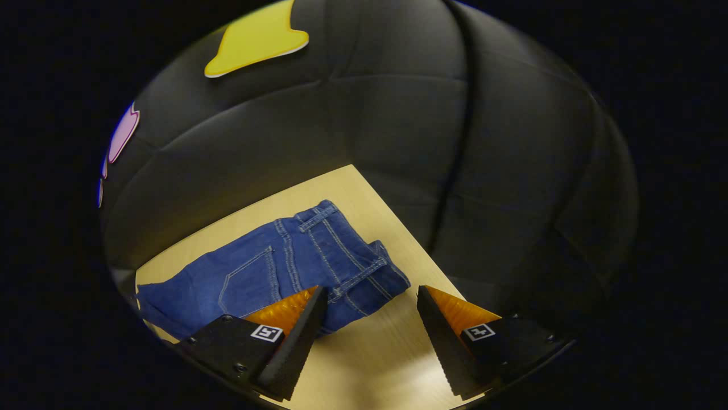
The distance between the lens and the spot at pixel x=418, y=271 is 194 millimeters.
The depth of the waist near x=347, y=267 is 185 millimeters.
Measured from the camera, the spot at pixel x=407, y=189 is 435 millimeters away.
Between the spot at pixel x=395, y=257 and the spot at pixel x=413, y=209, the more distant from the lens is the spot at pixel x=413, y=209.
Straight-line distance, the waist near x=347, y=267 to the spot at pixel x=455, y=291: 126 millimeters.
